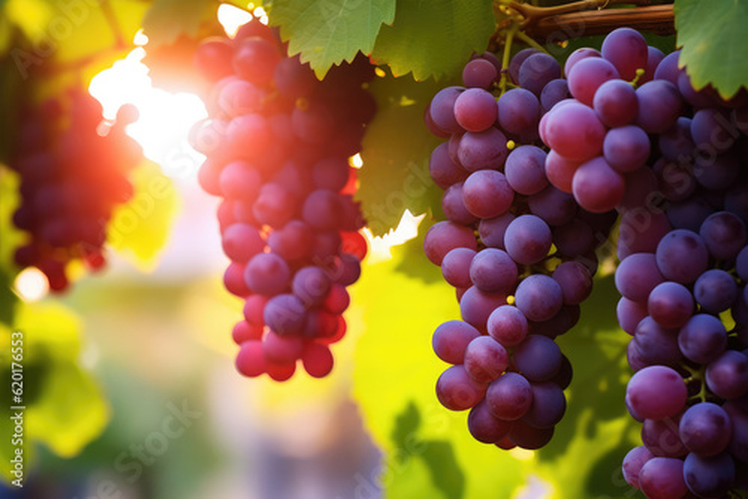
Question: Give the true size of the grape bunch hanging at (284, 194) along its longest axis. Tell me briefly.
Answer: Probably 15.2 centimetres.

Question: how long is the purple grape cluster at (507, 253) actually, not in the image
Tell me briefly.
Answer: Approximately 14.1 centimetres.

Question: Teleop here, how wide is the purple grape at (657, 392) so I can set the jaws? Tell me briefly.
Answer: Best guess: 2.0 centimetres.

